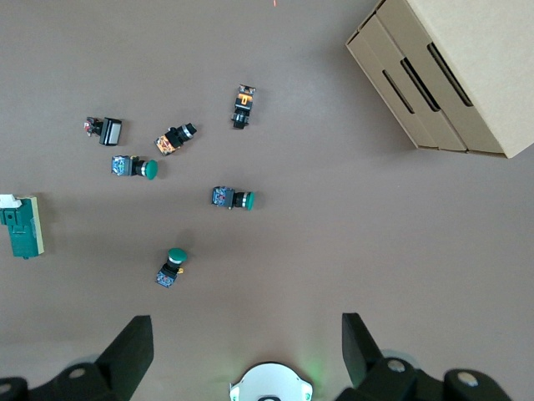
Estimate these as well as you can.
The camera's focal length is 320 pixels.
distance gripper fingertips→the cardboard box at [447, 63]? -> Distance is 364 millimetres.
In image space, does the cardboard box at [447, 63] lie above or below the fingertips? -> The cardboard box at [447, 63] appears above the fingertips in the frame.
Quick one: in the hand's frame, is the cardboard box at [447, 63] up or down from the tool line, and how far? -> Move 193 millimetres up.
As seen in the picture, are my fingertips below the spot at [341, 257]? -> Yes.
